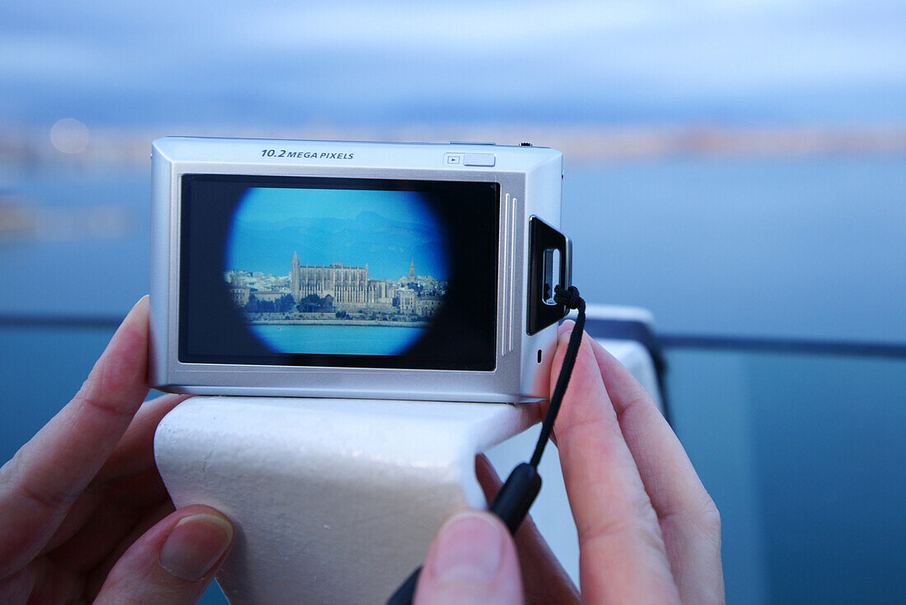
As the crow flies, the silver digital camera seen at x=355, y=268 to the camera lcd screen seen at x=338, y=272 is 4mm.
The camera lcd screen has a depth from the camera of 200mm.
